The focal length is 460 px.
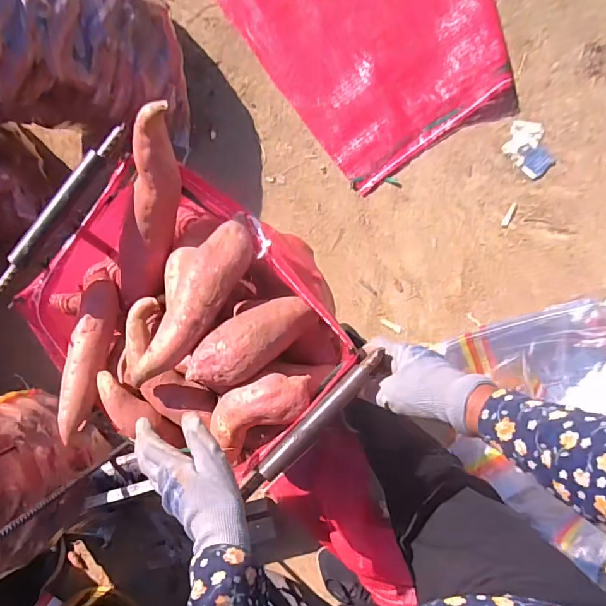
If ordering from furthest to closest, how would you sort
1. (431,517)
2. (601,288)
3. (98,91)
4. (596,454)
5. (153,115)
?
(601,288), (98,91), (431,517), (153,115), (596,454)

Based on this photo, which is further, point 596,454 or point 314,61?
point 314,61

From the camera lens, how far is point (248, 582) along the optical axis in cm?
31.8

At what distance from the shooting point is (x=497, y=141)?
3.985 ft

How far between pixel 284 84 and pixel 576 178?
695 mm

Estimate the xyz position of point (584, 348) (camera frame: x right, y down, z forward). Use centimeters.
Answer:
(58.8, 11.7, 111.1)

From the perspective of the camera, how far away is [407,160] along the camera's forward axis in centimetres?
117.7

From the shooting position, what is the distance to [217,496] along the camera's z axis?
35.3 cm

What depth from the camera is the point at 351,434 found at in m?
1.022

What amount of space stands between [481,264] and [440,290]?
10.9 centimetres

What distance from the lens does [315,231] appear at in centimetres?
114.1

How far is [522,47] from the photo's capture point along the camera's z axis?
4.166ft

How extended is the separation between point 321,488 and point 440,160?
792 mm

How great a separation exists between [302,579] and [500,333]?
2.341ft

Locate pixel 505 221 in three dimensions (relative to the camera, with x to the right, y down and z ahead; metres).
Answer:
(0.437, -0.164, 1.183)

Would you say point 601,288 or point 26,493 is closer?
point 26,493

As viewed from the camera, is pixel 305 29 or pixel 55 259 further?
pixel 305 29

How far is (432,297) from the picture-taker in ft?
3.728

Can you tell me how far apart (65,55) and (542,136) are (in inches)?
40.43

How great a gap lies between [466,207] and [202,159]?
0.616 meters

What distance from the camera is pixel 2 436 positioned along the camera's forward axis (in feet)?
2.170

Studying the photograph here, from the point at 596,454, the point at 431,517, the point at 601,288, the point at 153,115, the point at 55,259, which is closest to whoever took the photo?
the point at 596,454

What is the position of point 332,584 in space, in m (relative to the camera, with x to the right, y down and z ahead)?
(0.065, 0.634, 0.972)
